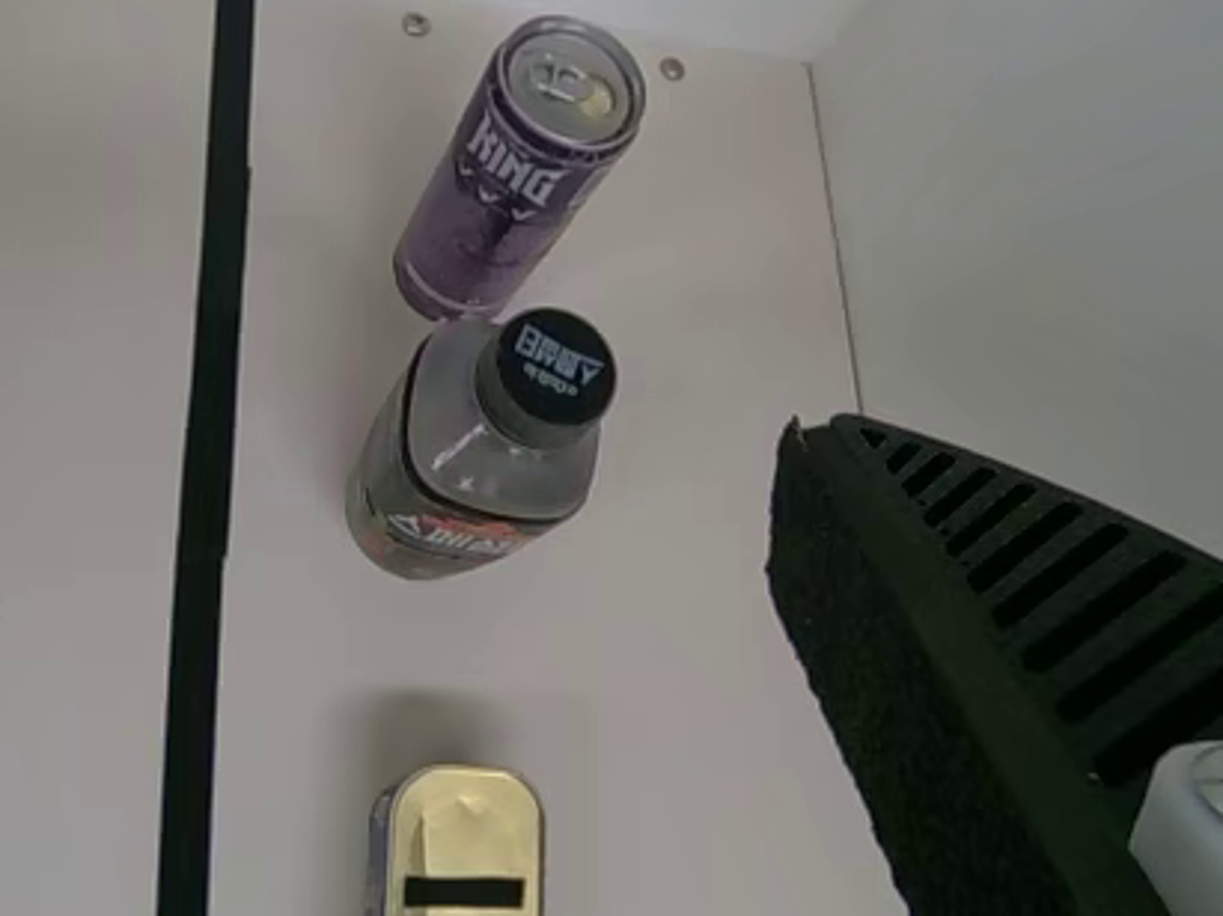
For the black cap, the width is 1.4 inches.
